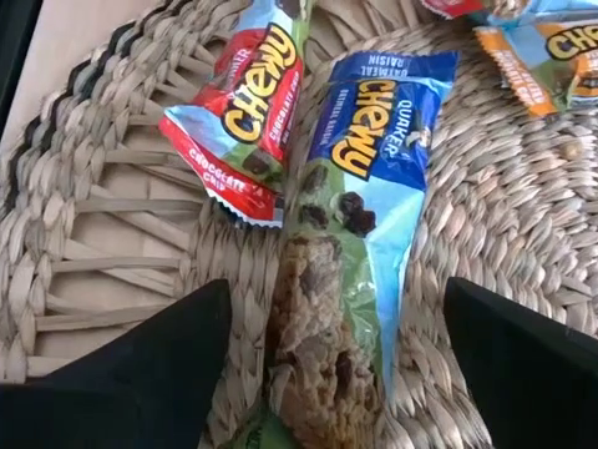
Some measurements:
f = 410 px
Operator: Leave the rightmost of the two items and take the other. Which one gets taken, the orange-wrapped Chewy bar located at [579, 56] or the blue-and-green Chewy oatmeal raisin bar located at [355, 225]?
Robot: The blue-and-green Chewy oatmeal raisin bar
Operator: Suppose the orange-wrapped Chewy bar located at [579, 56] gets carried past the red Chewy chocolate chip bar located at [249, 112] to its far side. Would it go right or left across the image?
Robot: Left
